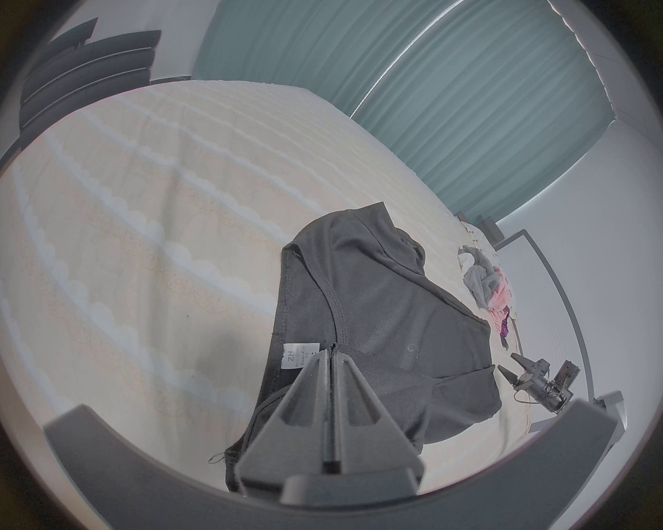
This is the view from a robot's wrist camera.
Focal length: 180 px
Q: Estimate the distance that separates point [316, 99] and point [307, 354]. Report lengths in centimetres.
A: Somewhere around 116.4 centimetres.
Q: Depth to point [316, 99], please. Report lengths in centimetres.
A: Looks like 76.5 centimetres.
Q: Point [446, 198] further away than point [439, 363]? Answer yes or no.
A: yes
